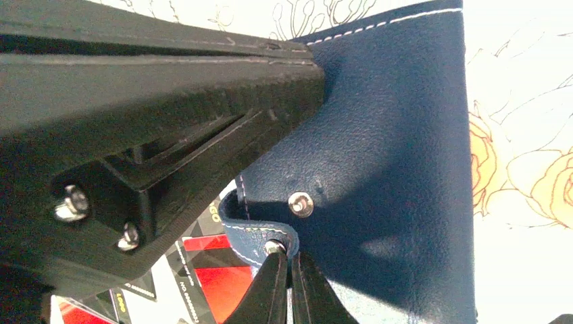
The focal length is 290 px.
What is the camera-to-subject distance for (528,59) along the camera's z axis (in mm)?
74

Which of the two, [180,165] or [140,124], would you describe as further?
[180,165]

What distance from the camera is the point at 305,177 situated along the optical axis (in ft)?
0.310

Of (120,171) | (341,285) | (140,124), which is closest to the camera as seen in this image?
(140,124)

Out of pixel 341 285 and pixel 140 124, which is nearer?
pixel 140 124

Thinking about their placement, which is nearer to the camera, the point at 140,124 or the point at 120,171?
the point at 140,124

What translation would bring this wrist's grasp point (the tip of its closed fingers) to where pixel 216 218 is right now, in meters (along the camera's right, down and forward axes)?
(-0.035, -0.009, 0.041)

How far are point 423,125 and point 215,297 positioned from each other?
0.442 ft

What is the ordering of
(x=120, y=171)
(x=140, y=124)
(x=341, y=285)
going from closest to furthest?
(x=140, y=124) → (x=120, y=171) → (x=341, y=285)

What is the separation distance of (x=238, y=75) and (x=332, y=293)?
0.052m

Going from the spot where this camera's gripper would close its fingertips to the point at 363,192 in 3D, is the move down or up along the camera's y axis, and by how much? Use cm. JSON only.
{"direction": "up", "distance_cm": 2.5}

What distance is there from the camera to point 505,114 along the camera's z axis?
0.080m

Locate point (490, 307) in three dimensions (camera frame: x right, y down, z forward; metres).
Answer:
(0.068, 0.048, 0.096)

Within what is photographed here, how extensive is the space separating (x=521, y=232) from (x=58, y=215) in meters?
0.118

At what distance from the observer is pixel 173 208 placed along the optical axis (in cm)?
8.0

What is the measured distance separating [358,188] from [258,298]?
1.69 inches

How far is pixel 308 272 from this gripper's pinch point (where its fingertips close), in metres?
0.021

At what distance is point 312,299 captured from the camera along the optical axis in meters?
0.062

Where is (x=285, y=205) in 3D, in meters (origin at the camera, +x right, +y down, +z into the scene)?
(-0.001, 0.014, 0.100)

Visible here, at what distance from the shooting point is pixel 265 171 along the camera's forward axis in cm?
10.0

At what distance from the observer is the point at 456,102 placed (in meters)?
0.075

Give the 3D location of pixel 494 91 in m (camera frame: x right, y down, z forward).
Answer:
(0.057, -0.020, 0.079)

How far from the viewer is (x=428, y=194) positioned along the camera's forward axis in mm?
80

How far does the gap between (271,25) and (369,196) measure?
0.066 m

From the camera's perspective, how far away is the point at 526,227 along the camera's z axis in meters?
0.085

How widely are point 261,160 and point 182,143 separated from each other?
2.7 cm

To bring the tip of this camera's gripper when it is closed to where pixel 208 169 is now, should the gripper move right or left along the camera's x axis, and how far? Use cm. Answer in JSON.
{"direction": "left", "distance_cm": 2.4}
